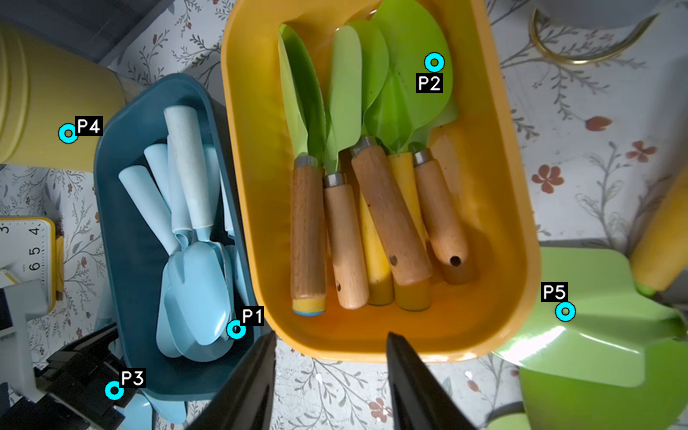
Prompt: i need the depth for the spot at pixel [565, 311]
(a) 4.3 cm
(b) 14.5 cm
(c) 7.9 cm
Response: b

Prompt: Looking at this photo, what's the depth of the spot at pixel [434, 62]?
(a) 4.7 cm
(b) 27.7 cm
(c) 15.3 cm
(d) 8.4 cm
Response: c

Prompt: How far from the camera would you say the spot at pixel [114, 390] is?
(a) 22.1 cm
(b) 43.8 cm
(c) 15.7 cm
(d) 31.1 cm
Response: a

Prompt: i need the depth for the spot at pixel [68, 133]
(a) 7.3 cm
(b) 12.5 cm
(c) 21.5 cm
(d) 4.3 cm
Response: c

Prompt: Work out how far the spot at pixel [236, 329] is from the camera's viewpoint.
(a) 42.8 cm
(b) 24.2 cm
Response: b

